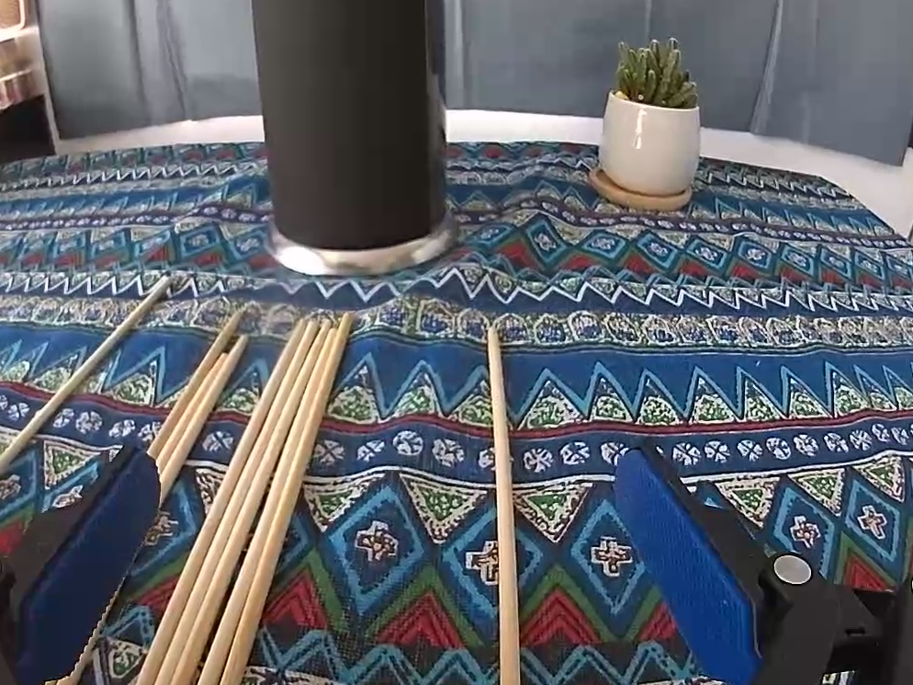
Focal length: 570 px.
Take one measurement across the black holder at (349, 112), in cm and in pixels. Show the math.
Real size ≈ 9.9 cm
Edge pixels: (264, 124), (444, 113)
Apparent size = √((444 − 264)² + (124 − 113)²) = 180 px
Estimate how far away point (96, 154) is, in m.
0.571
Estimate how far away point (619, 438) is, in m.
0.190
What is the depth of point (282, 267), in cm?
32.1
